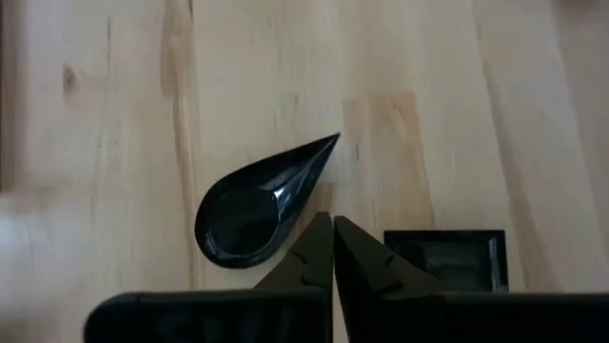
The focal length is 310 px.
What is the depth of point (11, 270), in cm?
18.3
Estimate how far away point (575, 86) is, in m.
0.178
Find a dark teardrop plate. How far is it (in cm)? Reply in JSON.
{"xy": [252, 204], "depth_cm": 16.4}
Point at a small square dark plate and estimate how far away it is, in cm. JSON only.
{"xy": [461, 256], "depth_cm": 16.1}
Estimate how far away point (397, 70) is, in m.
0.184
